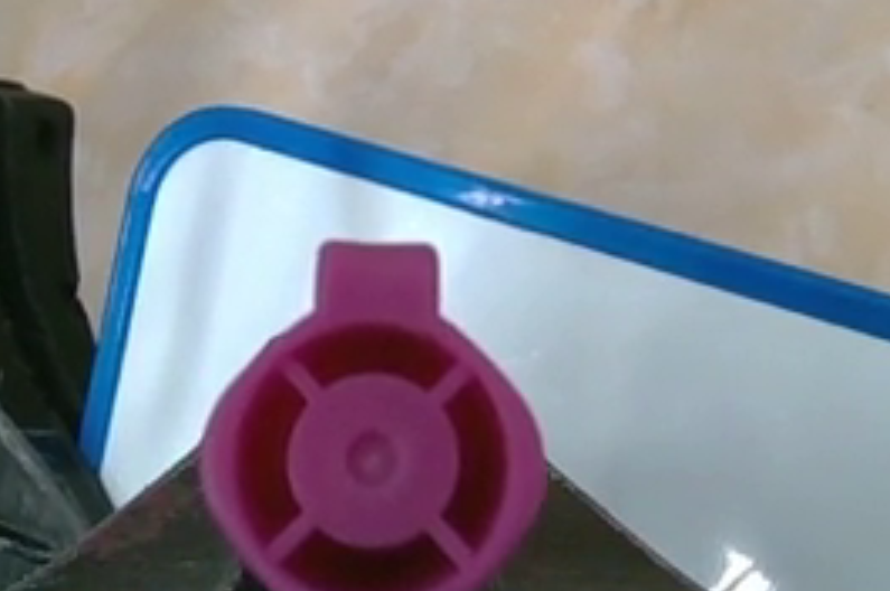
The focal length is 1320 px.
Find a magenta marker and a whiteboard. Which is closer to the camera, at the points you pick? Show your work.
Magenta marker: pixel (371, 455), depth ≈ 7.3 cm
Whiteboard: pixel (841, 455), depth ≈ 17.6 cm
Compare the depths: 7.3 < 17.6
Closer: magenta marker
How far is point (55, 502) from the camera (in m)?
0.232
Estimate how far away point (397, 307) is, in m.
0.076
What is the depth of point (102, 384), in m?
0.237
